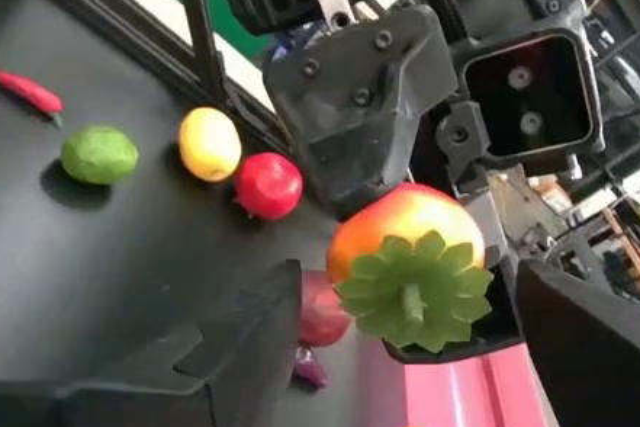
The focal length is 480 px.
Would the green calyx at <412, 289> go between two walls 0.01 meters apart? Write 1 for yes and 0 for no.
0

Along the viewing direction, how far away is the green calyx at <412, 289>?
Around 0.086 meters.

